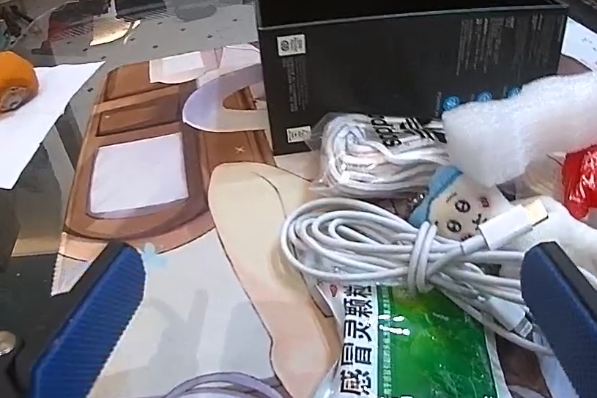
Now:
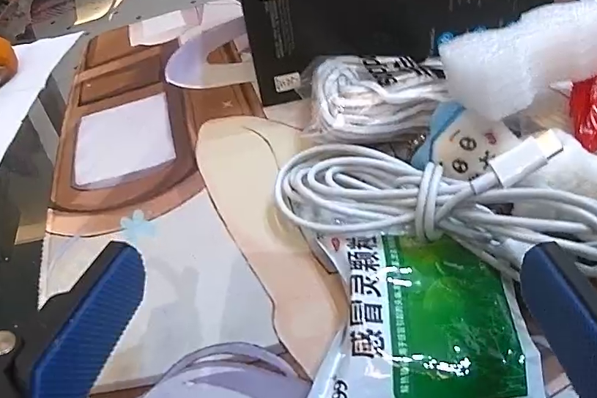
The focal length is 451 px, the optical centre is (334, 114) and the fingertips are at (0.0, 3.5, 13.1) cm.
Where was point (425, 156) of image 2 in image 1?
[422, 215]
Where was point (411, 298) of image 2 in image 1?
[399, 344]
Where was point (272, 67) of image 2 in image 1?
[285, 119]
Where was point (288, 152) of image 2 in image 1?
[296, 201]
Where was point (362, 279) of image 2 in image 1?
[355, 324]
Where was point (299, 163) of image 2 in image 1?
[305, 213]
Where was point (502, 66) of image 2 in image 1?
[499, 137]
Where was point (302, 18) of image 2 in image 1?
[316, 75]
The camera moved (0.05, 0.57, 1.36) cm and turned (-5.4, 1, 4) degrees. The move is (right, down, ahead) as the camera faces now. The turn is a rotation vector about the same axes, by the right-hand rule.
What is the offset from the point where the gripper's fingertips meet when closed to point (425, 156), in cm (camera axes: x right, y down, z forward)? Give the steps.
In image 1: (422, 215)
Lens distortion: small
Corrected for the turn = (422, 215) rotated by (5.4, -1, -4) degrees = (418, 165)
Shift in y = 165 − 156 = 9 px, too small to triangulate
Depth by eye ≈ 16.7 cm
Right of the camera = (x − centre x) × depth ÷ focal length = (425 − 334) × 16.7 ÷ 451 = 3.4 cm
Down from the camera = (y − centre y) × depth ÷ focal length = (156 − 114) × 16.7 ÷ 451 = 1.6 cm
From the fingertips = (right, down, depth) − fingertips = (3.4, 1.6, 16.7) − (0.0, 3.5, 13.1) = (3.4, -1.9, 3.6) cm
Between the fingers? no
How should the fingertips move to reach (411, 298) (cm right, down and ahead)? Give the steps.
In image 1: (399, 344)
Lens distortion: too large to triangulate
Depth by eye ≈ 13.0 cm
Right of the camera ≈ 2.4 cm
Down from the camera ≈ 5.7 cm
From the fingertips = (right, down, depth) − fingertips = (2.4, 5.7, 13.0) − (0.0, 3.5, 13.1) = (2.4, 2.2, -0.1) cm
Between the fingers? no
